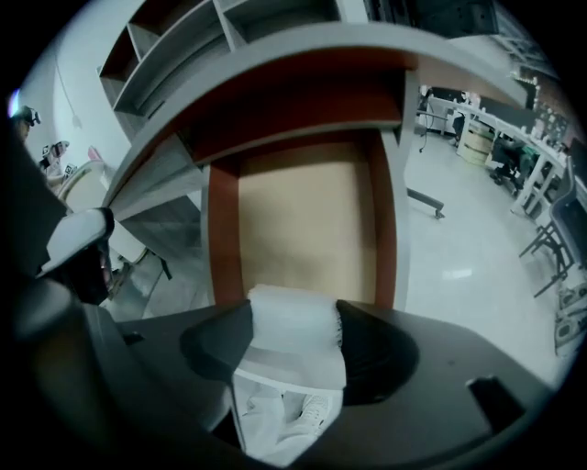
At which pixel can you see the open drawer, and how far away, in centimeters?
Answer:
(307, 212), 16.5cm
